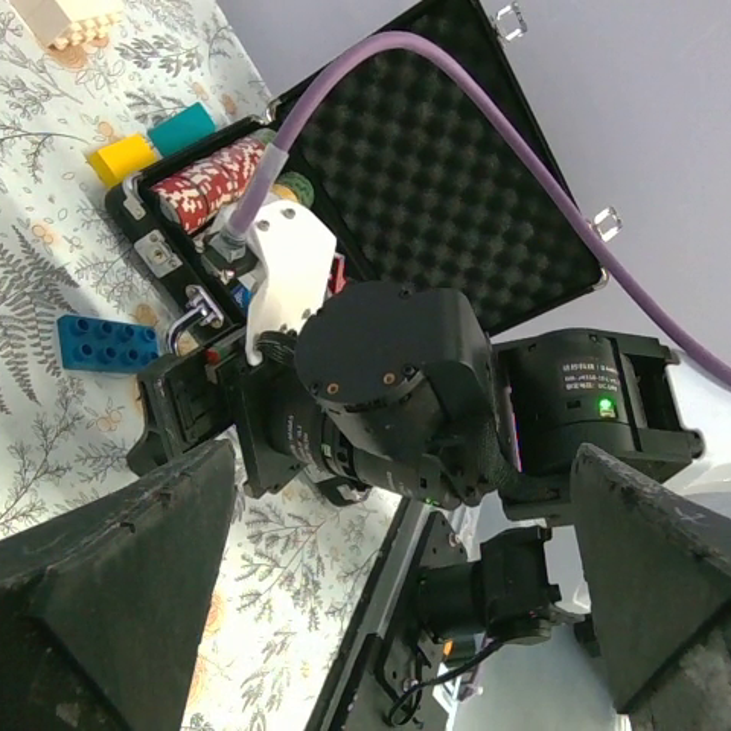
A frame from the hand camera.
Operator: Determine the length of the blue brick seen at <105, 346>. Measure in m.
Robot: 0.060 m
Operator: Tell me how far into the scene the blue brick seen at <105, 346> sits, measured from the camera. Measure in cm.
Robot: 40.1 cm
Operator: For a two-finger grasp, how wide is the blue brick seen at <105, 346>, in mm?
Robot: 32 mm
